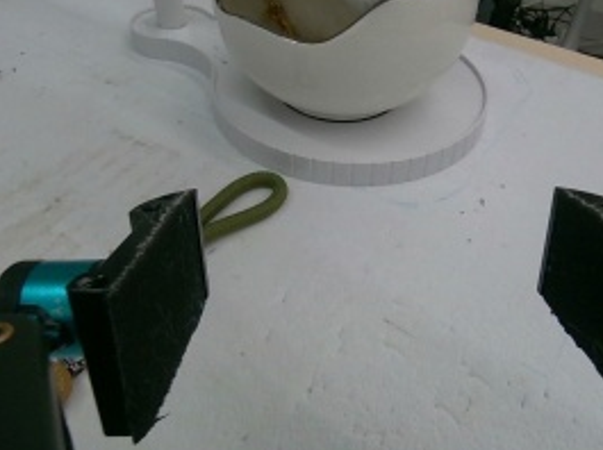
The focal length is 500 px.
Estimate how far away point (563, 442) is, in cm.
16.8
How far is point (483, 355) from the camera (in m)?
0.19
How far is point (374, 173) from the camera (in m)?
0.25
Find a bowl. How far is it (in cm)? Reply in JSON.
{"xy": [349, 73], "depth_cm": 22.5}
